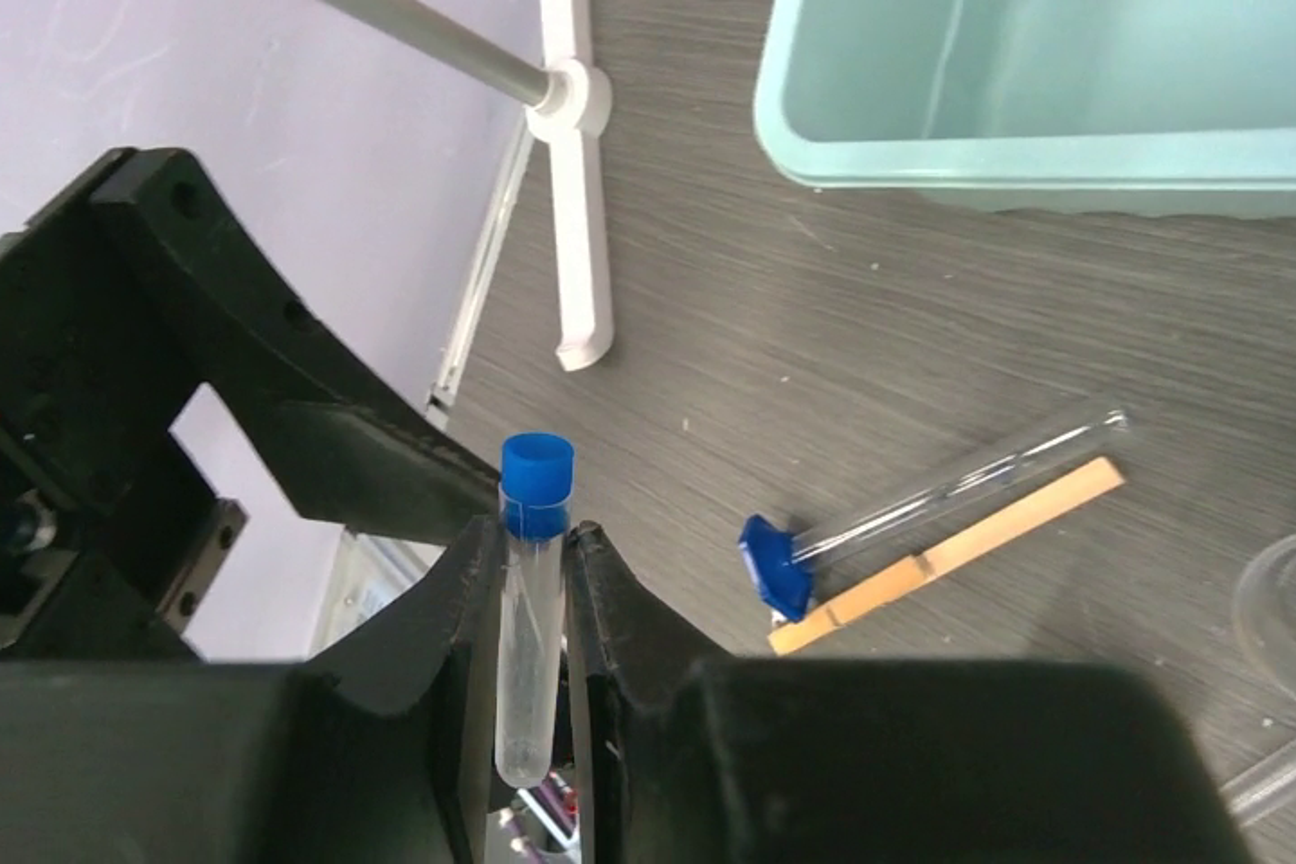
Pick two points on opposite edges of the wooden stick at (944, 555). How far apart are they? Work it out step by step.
Real span ≈ 17.4 cm
Edges: (771, 645), (1115, 468)
Span in the image = sqrt((1115 - 771)^2 + (645 - 468)^2) = 387 px
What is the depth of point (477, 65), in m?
0.469
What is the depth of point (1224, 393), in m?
0.292
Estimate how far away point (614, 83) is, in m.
0.525
